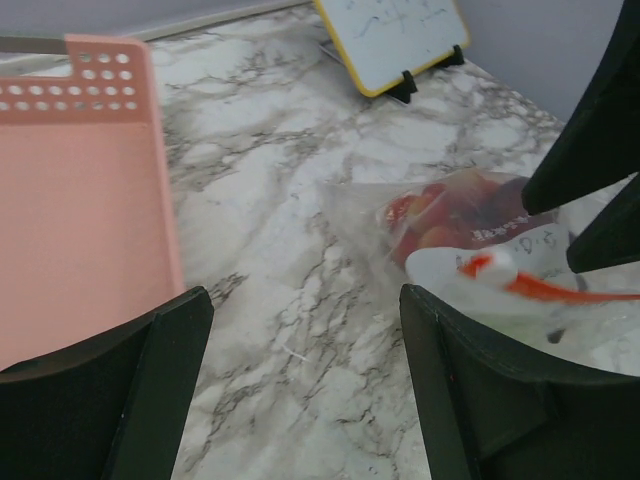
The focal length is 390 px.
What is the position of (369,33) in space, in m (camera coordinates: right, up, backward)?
(0.057, 0.265, -0.487)

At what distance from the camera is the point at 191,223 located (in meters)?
0.343

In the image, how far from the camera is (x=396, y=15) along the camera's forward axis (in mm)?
525

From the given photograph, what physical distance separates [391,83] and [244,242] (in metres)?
0.298

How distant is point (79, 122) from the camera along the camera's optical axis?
37.0cm

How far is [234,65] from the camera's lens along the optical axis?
1.616ft

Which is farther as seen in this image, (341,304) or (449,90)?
(449,90)

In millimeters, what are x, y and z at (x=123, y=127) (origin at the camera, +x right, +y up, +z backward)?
(-197, 116, -382)

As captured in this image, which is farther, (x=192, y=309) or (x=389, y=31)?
(x=389, y=31)

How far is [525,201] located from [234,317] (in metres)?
0.216

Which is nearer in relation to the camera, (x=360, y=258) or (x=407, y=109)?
(x=360, y=258)

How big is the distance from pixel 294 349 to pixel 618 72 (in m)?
0.251

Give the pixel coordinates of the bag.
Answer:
(451, 216)

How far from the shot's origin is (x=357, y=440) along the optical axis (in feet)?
0.894

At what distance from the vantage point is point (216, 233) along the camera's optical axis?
1.128 feet

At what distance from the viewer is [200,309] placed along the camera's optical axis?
0.438 ft

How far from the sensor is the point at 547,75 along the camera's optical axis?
0.613 m

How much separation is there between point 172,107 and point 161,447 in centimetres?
39.9
